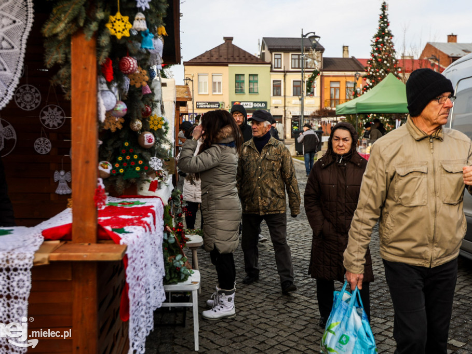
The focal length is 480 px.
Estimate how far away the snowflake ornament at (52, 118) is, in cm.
470.3
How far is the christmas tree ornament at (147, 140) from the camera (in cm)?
363.5
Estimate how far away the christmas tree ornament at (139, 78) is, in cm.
318.2
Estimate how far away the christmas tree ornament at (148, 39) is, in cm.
289.5
